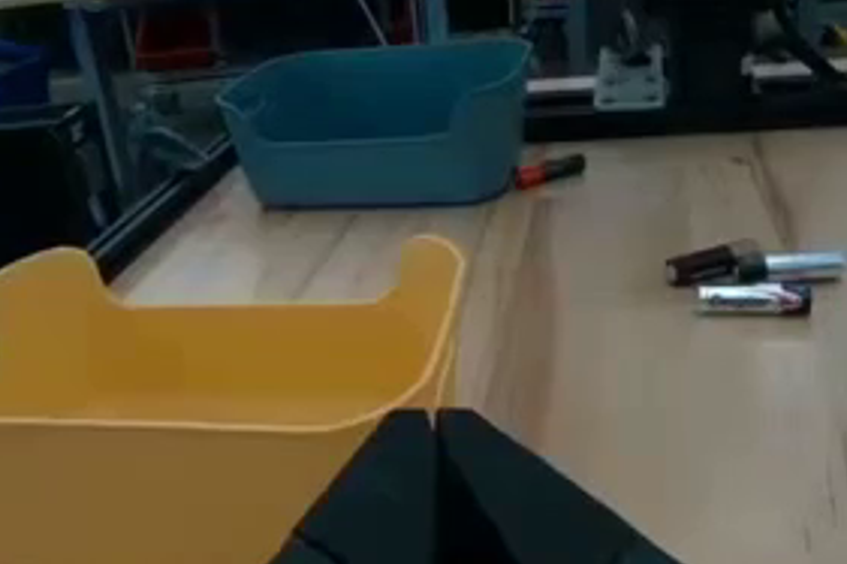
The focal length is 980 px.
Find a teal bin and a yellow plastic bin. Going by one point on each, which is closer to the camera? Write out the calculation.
Teal bin: at (432, 155), depth: about 62.7 cm
Yellow plastic bin: at (125, 456), depth: about 30.2 cm
Depths: 30.2 < 62.7
Answer: yellow plastic bin
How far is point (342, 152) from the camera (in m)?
0.643
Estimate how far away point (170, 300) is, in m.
0.573
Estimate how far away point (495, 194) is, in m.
0.648
